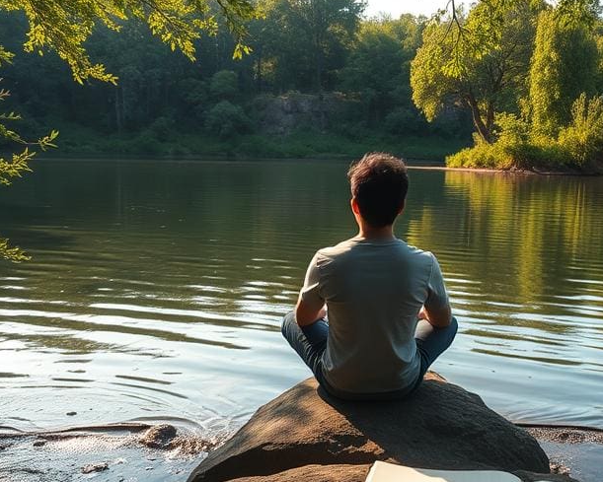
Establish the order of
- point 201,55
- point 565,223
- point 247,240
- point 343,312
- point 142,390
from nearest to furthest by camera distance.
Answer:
point 343,312 → point 142,390 → point 247,240 → point 565,223 → point 201,55

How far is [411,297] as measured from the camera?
141 inches

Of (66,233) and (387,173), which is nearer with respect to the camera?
(387,173)

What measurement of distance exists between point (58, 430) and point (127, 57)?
67979mm

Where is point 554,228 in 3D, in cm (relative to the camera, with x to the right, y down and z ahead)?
(674, -35, 1896)

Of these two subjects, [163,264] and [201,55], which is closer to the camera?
[163,264]

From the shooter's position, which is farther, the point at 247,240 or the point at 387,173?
the point at 247,240

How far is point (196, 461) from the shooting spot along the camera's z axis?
17.1 ft

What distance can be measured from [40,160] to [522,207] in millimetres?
39483

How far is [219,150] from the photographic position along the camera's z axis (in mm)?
66260

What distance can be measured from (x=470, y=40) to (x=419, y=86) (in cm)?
4618

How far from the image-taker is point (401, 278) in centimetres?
356

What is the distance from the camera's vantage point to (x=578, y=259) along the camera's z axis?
14292mm

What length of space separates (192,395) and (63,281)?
20.1 ft

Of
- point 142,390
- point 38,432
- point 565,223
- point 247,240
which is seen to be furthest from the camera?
point 565,223

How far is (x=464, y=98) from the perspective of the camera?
55327mm

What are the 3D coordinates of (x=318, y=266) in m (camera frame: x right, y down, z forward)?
(0.09, 0.13, 3.66)

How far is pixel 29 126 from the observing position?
67965 mm

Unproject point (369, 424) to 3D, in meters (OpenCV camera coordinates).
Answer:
(0.35, 0.94, 3.68)

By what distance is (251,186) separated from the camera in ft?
107

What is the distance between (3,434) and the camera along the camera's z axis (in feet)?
19.0

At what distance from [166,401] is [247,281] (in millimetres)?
5649

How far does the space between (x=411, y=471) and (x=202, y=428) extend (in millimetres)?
3400
